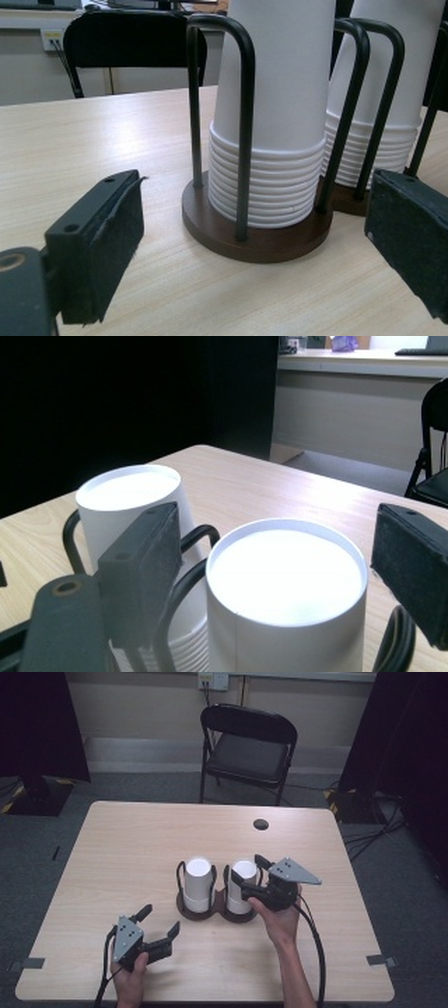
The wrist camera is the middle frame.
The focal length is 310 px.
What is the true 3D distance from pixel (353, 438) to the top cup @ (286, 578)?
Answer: It comes to 154.9 cm.
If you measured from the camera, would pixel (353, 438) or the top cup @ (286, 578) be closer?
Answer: That would be the top cup @ (286, 578).
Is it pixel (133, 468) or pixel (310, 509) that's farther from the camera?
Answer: Probably pixel (310, 509).
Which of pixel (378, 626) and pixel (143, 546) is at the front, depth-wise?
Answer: Pixel (143, 546), it seems.
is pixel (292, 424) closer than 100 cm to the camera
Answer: No
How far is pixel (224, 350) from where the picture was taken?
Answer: About 125.9 cm from the camera.
